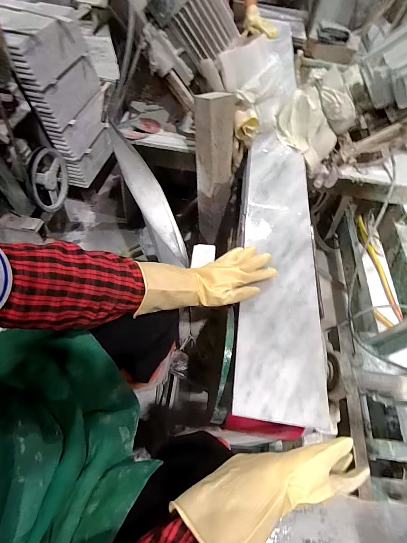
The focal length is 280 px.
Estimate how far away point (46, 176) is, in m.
0.90
